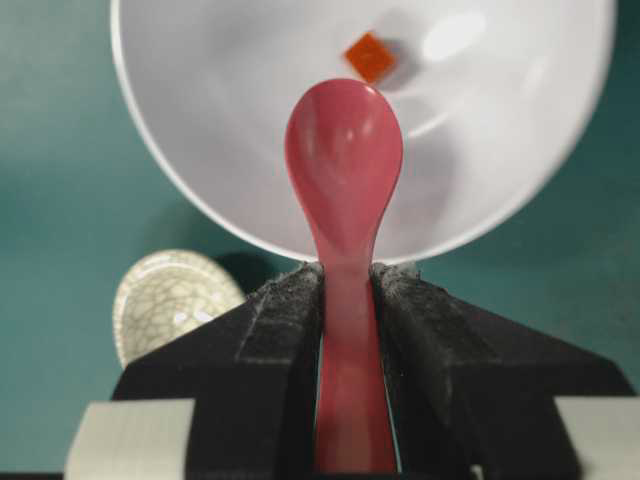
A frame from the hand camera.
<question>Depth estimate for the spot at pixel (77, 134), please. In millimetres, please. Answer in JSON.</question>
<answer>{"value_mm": 300}</answer>
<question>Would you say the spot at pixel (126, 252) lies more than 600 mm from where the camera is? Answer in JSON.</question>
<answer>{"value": false}</answer>
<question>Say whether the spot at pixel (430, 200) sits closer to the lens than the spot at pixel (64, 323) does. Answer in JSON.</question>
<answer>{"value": true}</answer>
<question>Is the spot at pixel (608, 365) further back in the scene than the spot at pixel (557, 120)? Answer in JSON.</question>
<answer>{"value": false}</answer>
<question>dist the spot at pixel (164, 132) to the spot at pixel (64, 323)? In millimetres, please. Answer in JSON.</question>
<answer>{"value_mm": 143}</answer>
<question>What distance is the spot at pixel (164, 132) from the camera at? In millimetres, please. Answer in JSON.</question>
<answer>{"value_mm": 225}</answer>
